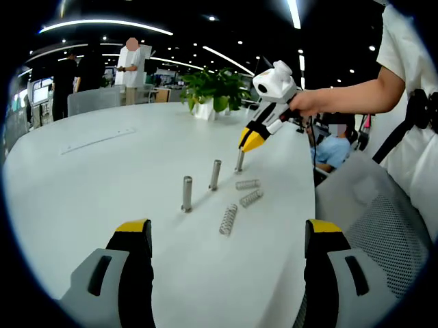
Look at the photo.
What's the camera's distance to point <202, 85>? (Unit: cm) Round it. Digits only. 62
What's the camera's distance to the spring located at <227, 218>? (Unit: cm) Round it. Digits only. 20
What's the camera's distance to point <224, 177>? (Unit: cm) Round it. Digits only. 30
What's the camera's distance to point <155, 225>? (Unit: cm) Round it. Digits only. 16
